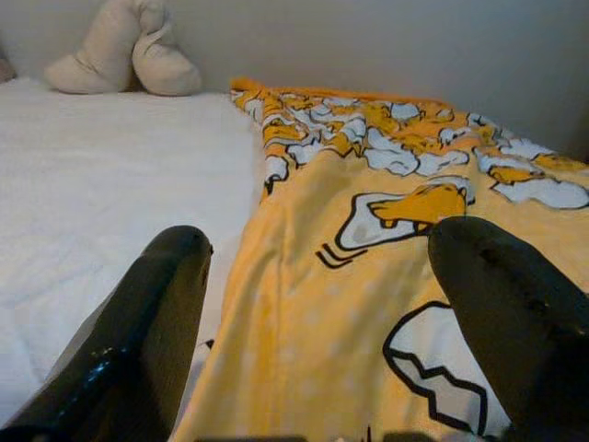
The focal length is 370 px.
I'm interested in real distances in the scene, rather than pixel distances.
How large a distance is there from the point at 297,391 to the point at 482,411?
129 mm

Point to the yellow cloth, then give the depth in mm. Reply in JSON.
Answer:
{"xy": [367, 277], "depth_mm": 301}

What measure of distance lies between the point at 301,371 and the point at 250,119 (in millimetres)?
817

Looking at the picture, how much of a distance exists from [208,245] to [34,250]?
1.198 feet

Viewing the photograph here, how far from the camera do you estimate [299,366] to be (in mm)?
243

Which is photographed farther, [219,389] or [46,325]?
[46,325]

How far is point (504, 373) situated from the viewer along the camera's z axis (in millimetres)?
74

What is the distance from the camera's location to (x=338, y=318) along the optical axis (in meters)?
0.268

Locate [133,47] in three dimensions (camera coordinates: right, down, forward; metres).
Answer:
(-0.505, -0.559, 1.187)

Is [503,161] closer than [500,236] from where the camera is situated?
No

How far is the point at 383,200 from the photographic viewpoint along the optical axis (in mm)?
450

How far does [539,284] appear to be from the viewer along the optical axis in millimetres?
67

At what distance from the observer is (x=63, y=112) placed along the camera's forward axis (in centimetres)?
92.0

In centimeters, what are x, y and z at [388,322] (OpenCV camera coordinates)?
(7.4, 7.7, 28.7)

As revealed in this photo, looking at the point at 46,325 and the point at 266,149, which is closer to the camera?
the point at 46,325

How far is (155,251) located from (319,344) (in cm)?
19.1

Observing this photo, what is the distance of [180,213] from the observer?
46.9cm

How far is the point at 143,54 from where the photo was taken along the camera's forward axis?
3.873 ft
